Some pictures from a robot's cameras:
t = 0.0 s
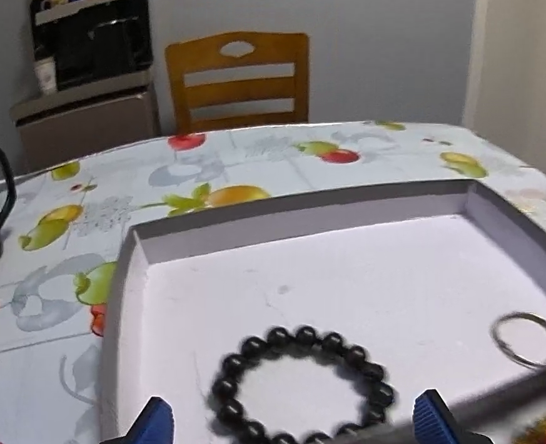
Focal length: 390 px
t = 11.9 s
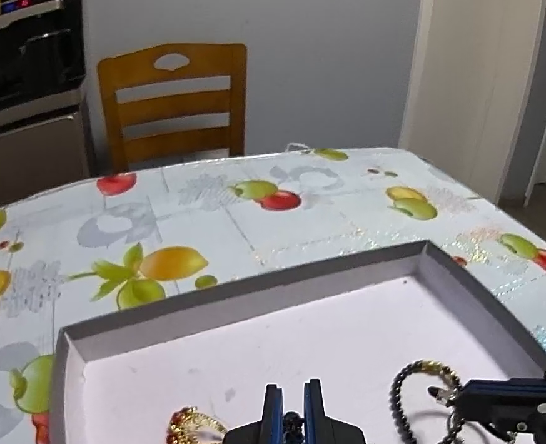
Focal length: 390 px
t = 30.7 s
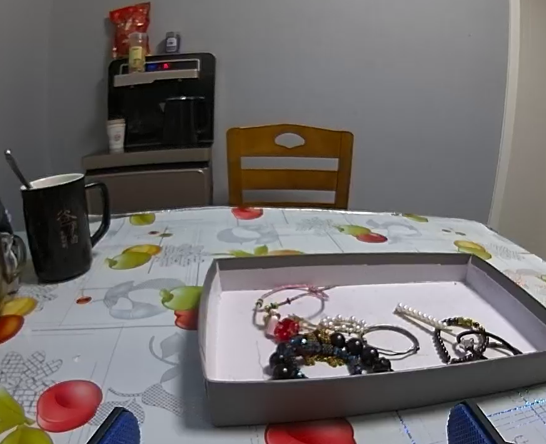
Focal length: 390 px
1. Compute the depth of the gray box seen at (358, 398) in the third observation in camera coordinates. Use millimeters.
207 mm
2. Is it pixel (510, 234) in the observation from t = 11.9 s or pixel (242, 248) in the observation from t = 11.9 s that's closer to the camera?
pixel (242, 248) in the observation from t = 11.9 s
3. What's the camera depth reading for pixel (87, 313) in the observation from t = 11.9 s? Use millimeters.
279 mm
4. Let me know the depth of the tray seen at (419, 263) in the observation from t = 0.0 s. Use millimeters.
267 mm
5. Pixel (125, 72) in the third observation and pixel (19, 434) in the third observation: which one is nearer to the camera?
pixel (19, 434) in the third observation
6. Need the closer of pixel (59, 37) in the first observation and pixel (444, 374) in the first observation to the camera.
pixel (444, 374) in the first observation
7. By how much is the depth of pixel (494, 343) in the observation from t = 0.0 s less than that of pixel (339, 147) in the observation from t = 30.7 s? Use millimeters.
1071 mm
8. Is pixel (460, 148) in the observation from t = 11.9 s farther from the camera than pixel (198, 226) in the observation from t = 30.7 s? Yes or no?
yes
